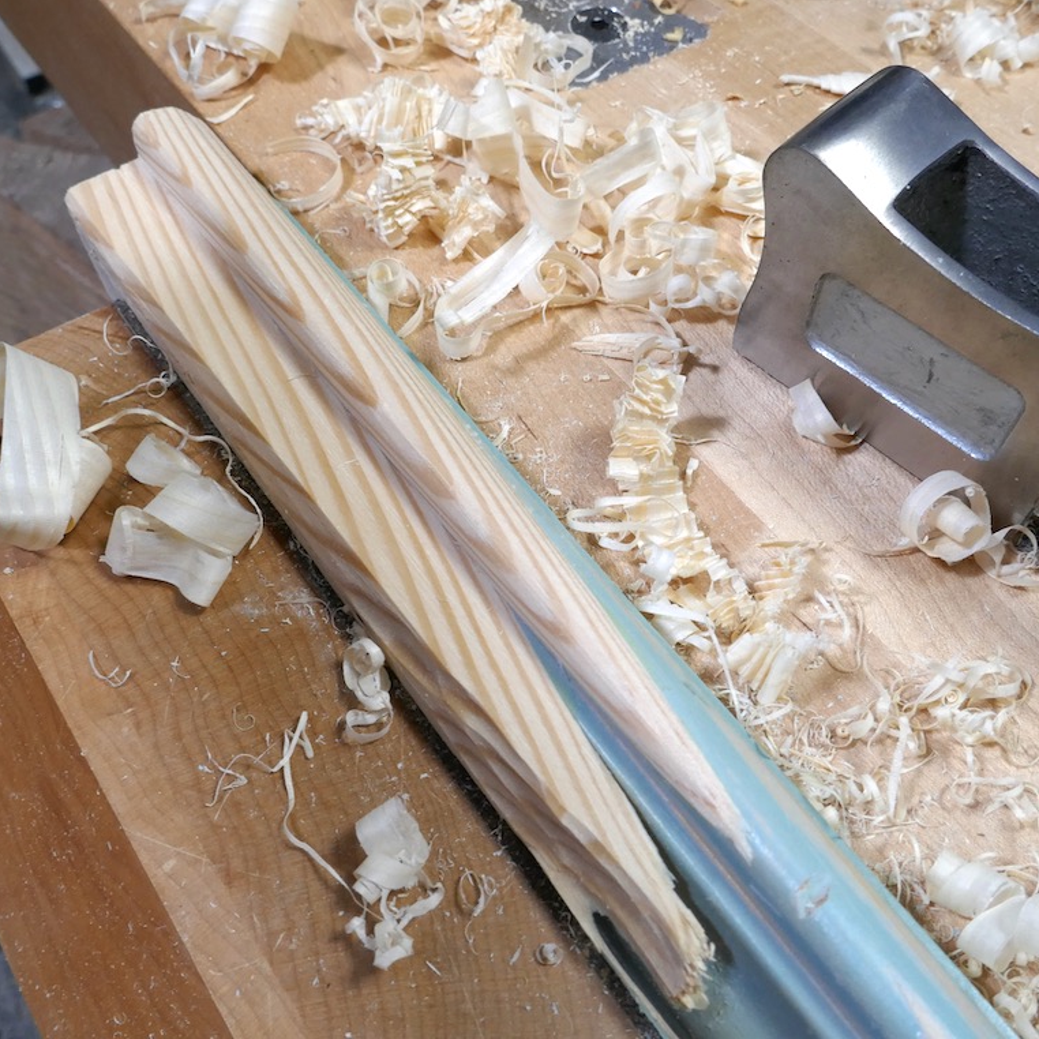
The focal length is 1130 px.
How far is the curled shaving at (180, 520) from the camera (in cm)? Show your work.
Edges: (128, 460), (251, 542)
Physical span ≈ 2.6 cm
Apparent span = √((251 − 128)² + (542 − 460)²) = 148 px
Distance from the camera = focal length × physical span / apparent span = 1130 × 2.6 / 148 = 19.9 cm
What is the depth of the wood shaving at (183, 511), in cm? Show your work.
Edges: (127, 460), (251, 541)
Physical span ≈ 2.6 cm
Apparent span = √((251 − 127)² + (541 − 460)²) = 148 px
Distance from the camera = focal length × physical span / apparent span = 1130 × 2.6 / 148 = 19.9 cm
